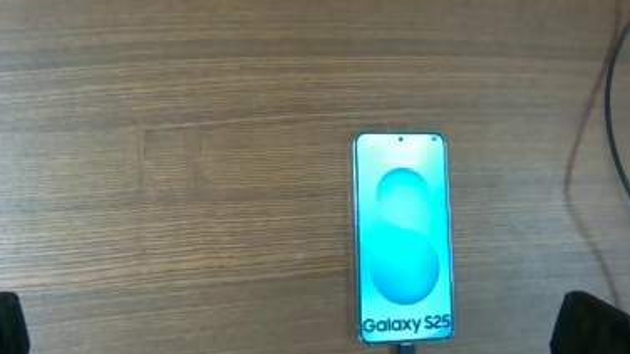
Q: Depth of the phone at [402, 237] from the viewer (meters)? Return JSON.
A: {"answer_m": 0.392}
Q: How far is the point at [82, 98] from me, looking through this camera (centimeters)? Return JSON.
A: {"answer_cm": 35.3}
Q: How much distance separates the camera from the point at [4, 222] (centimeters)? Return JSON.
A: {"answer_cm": 33.7}
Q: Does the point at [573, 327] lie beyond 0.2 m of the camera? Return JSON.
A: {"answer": false}
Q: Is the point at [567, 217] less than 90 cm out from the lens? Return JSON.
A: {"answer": true}
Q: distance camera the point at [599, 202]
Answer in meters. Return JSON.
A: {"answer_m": 0.444}
